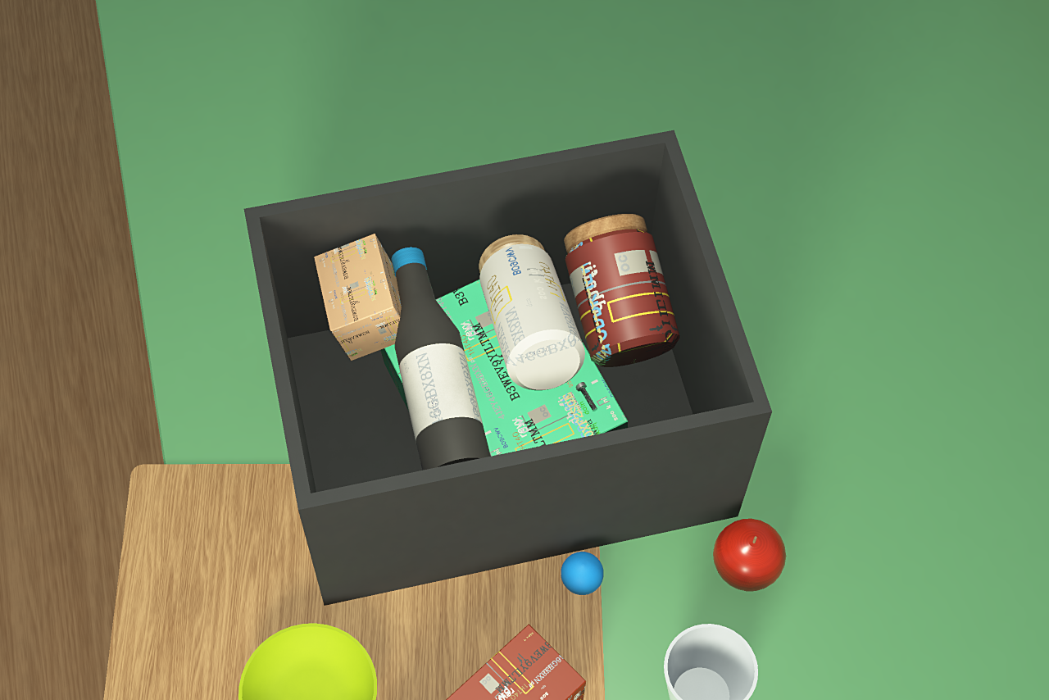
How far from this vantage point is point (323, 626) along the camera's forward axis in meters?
1.442

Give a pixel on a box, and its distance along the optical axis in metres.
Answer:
(360, 296), 1.438 metres

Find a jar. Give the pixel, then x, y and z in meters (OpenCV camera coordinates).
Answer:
(619, 291), at (0.085, -0.052, 1.422)

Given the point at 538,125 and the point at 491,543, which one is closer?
the point at 491,543

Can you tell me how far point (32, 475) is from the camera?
2248mm

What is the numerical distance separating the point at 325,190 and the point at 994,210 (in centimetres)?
71.5

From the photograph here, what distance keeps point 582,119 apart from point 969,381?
50.2 cm

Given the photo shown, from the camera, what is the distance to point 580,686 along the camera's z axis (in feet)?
4.514

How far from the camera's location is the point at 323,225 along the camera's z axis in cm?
145.8

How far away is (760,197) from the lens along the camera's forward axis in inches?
67.41

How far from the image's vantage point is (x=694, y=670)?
1.451 meters

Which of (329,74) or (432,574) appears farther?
(329,74)

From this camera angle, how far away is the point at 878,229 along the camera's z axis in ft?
5.558

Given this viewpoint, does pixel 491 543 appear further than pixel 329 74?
No

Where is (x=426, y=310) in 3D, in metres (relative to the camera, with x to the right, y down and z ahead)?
(-0.087, -0.035, 1.425)

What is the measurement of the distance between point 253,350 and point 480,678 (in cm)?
43.6

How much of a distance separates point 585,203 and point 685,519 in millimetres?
314

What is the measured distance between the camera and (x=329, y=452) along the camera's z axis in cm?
155.2

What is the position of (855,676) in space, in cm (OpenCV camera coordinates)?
(30.1, 29.7, 145.4)
